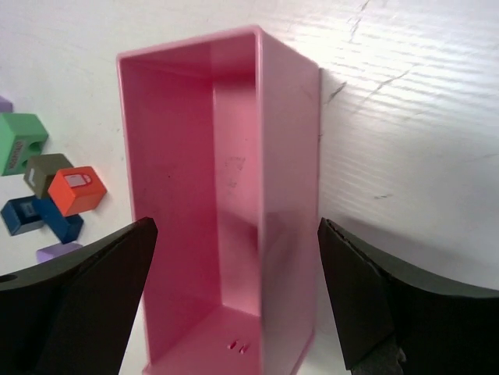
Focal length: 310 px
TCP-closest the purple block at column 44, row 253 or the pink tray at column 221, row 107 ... The pink tray.
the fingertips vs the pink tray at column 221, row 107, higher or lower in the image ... Lower.
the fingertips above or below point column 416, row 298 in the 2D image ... Above.
